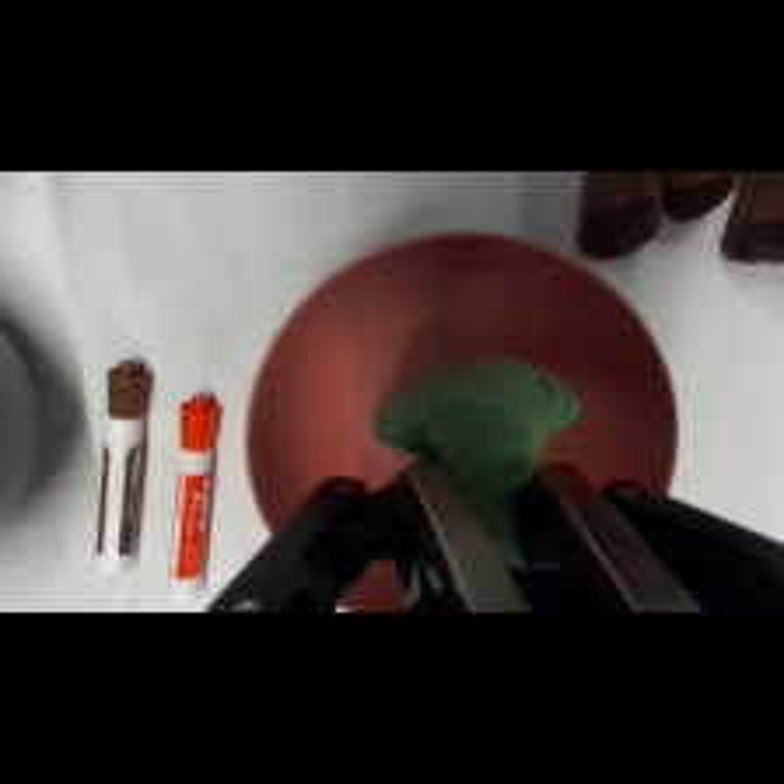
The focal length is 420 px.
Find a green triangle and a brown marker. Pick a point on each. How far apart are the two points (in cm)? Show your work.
Green triangle: at (477, 418), depth ≈ 12.7 cm
Brown marker: at (124, 463), depth ≈ 23.0 cm
Difference across the image ≈ 17.4 cm
Depth difference = 23.0 - 12.7 = 10.3 cm
Total distance = √(difference across the image² + depth difference²) = √(17.4² + 10.3²) = 20.2 cm
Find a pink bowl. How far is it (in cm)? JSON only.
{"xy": [334, 369], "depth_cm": 21.2}
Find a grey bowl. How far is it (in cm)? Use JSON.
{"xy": [22, 428], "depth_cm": 20.5}
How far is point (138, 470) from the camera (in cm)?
23.8
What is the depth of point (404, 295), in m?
0.199
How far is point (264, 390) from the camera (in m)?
0.173
